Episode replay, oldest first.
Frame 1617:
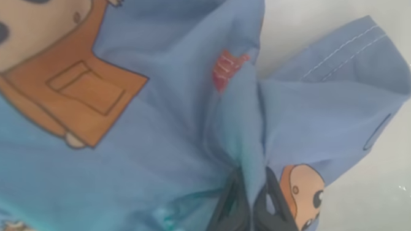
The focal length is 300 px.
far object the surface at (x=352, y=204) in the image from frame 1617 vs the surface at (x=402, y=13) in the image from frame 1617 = The surface at (x=352, y=204) in the image from frame 1617.
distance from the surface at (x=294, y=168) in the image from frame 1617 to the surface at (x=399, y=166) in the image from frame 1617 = 3 in.
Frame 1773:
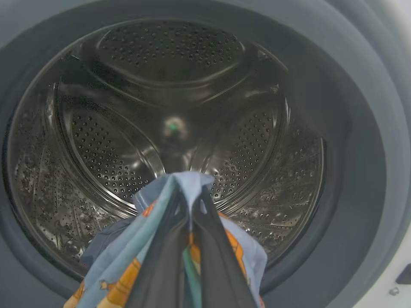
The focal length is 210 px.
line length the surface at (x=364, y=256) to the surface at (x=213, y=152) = 13 in.
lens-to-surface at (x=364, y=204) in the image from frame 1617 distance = 6 in.
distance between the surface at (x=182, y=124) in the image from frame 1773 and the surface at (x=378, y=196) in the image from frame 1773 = 13 in.
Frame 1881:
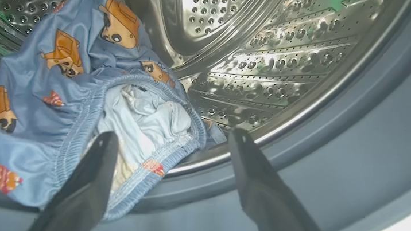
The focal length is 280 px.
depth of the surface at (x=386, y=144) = 6 in.
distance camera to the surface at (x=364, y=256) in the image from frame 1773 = 6 in.
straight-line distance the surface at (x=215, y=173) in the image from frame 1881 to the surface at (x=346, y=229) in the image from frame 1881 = 3 in.
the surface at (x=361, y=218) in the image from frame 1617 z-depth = 6 in.
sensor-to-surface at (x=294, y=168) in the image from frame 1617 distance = 4 in.
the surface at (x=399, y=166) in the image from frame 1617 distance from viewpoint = 6 in.
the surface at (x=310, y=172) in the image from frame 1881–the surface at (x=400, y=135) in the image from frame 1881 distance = 2 in.
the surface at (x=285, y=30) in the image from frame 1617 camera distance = 5 in.
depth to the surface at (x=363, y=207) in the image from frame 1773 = 6 in.
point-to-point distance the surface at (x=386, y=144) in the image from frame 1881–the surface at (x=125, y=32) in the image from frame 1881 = 8 in.
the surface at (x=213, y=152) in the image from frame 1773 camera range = 18 in.
